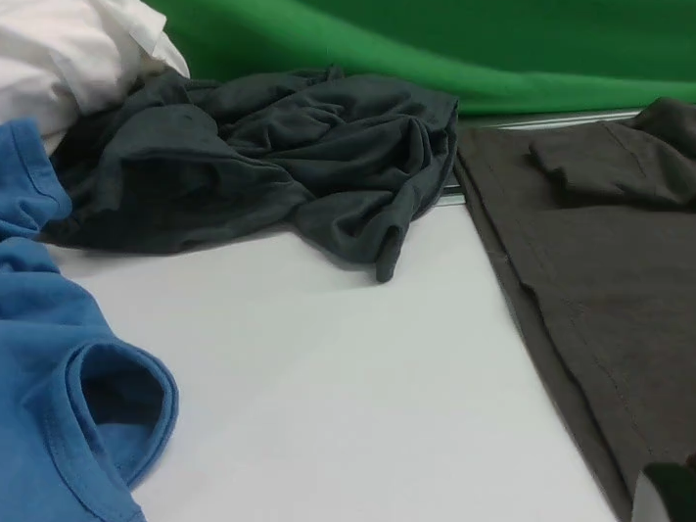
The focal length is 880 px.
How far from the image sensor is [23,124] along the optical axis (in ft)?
1.615

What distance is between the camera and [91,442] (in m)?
0.337

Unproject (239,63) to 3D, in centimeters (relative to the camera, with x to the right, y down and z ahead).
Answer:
(-7.3, -13.4, 61.1)

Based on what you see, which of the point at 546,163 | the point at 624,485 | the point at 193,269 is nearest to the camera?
the point at 624,485

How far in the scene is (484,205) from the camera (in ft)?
1.726

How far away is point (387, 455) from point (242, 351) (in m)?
0.100

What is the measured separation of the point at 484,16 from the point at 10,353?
1.301 ft

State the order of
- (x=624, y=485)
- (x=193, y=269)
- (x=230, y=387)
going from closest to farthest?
(x=624, y=485), (x=230, y=387), (x=193, y=269)

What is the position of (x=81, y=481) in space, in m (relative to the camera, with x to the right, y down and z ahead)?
(-0.097, 0.080, 0.322)

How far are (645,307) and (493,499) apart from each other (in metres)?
0.154

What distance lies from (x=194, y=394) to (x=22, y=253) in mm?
117

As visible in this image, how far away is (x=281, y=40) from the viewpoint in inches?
23.71

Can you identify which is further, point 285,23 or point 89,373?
point 285,23

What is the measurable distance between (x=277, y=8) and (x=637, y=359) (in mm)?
343

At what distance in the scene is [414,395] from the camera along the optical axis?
0.381 meters

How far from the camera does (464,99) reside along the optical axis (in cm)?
63.1

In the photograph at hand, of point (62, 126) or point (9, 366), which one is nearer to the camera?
point (9, 366)

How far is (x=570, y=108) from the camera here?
2.107 ft

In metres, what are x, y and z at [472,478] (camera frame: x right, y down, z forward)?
(0.048, 0.084, 0.335)

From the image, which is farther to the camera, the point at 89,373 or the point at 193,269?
the point at 193,269

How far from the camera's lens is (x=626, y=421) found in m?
0.356

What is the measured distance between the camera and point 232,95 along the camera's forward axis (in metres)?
0.569

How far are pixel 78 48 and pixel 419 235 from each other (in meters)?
0.218
